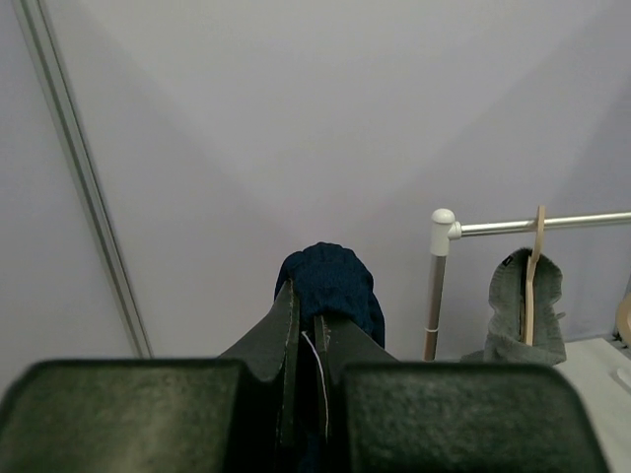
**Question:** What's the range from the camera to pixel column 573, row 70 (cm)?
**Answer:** 72.2

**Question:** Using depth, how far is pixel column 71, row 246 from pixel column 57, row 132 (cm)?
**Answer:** 19.4

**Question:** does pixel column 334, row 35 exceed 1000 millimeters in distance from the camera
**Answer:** No

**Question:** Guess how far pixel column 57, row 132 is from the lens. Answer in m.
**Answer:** 0.612

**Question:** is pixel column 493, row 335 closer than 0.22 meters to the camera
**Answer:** No

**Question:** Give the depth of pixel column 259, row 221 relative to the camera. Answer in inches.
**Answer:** 30.2

